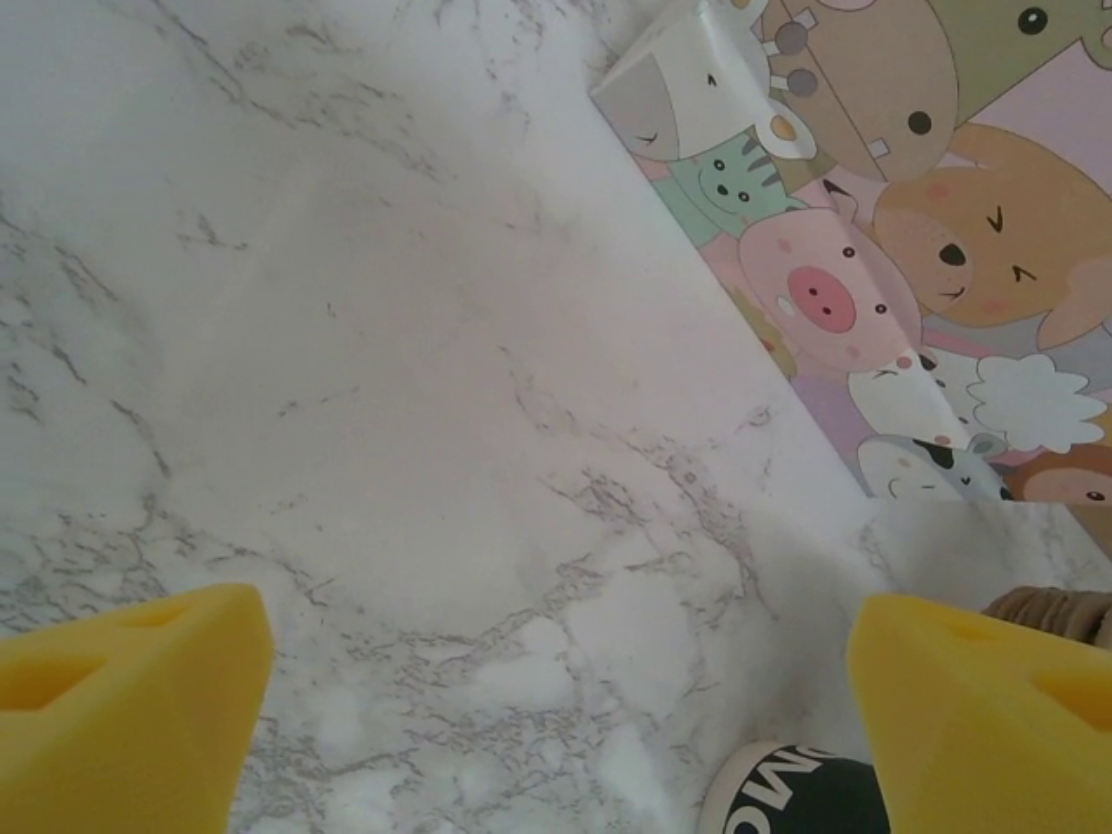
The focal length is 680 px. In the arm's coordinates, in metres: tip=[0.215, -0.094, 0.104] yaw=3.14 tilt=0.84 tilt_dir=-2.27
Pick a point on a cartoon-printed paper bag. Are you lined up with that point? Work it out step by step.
Cartoon-printed paper bag: at (886, 169)
Spot straight below the gripper: (345, 559)
Offset right in the image ≈ 0.117 m
Offset up in the image ≈ 0.106 m
Image right, in the arm's axes = (cos(yaw), sin(yaw)) = (cos(3.14), sin(3.14)) = (-1.000, 0.002)
Image up, in the arm's axes = (-sin(yaw), cos(yaw)) = (-0.002, -1.000)
Move = offset right × image right + offset up × image up = 0.117 × (-1.000, 0.002) + 0.106 × (-0.002, -1.000) = (-0.117, -0.106) m
Goal = tip + move = (0.215, -0.094) + (-0.117, -0.106) = (0.098, -0.200) m
Length of the move = √((-0.117)² + (-0.106)²) = 0.158 m
Lined up (within 0.02 m)? 0.158 ≥ 0.02, so no
